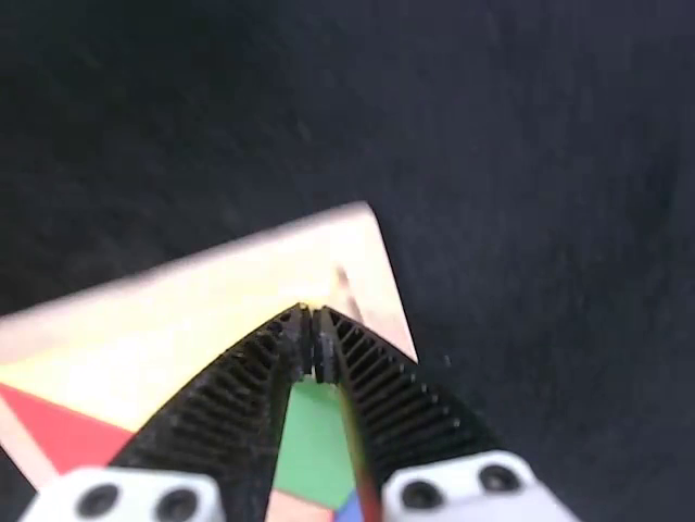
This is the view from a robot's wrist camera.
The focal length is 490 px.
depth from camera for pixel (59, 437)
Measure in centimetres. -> 14.6 cm
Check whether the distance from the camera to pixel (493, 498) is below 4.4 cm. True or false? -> false
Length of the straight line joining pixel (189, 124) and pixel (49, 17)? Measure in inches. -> 1.4 in
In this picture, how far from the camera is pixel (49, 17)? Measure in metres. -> 0.103 m
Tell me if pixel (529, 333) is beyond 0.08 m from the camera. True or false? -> true
